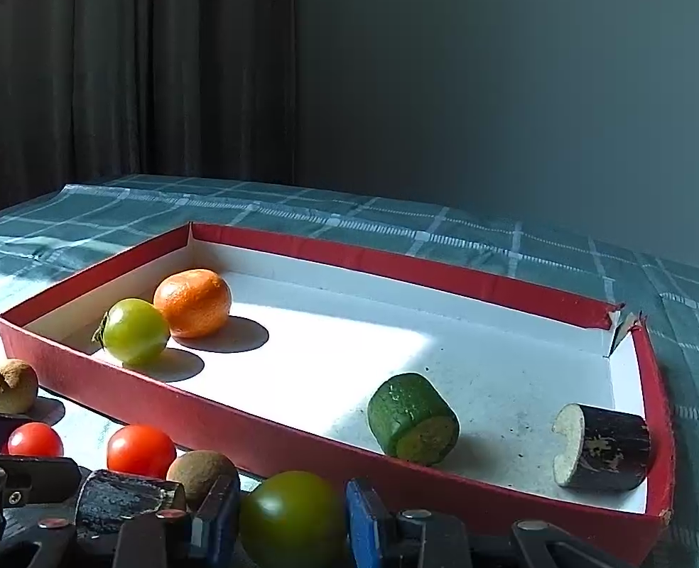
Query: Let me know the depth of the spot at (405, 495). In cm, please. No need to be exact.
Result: Looks like 17 centimeters.
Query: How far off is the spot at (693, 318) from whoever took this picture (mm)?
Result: It's 394 millimeters away.
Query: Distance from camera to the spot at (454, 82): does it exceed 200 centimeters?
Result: No
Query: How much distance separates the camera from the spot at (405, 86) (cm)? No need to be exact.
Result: The camera is 119 centimeters from the spot at (405, 86).
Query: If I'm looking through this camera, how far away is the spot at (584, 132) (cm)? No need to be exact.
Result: About 99 centimeters.
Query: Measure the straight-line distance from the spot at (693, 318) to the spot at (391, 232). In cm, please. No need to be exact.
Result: Looks like 29 centimeters.
